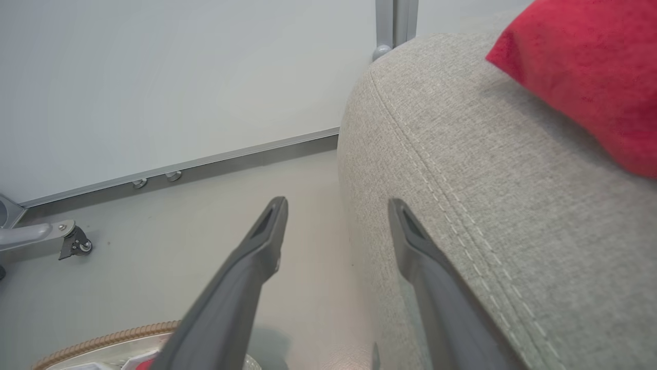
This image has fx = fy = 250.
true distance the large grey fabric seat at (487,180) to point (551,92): 4.4 centimeters.
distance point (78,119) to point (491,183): 68.3 centimeters.
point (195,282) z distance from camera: 46.7 centimeters.
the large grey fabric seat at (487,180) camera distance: 11.4 centimeters.
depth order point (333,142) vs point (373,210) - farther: Point (333,142).
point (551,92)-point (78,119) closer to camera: Point (551,92).
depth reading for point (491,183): 11.2 centimeters.
